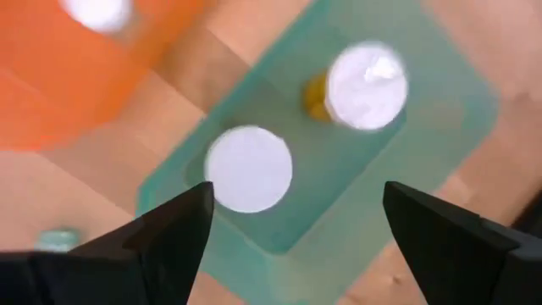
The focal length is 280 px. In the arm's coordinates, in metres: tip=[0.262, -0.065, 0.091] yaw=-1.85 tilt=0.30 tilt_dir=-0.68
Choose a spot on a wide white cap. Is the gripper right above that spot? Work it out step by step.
Wide white cap: at (104, 15)
Spot straight below the gripper: (281, 180)
Error right in the picture ≈ -0.086 m
Error up in the picture ≈ 0.082 m
Picture right, in the arm's axes = (cos(yaw), sin(yaw)) = (cos(-1.85), sin(-1.85)) = (-0.276, -0.961)
Picture up, in the arm's axes = (-sin(yaw), cos(yaw)) = (0.961, -0.276)
Move = error right * picture right + error up * picture up = -0.086 * (-0.276, -0.961) + 0.082 * (0.961, -0.276) = (0.103, 0.060) m
Target = tip + move = (0.262, -0.065) + (0.103, 0.060) = (0.365, -0.005) m
Length of the move = sqrt(0.103^2 + 0.060^2) = 0.119 m
Lined up (within 0.02 m)? 0.119 >= 0.02, so no
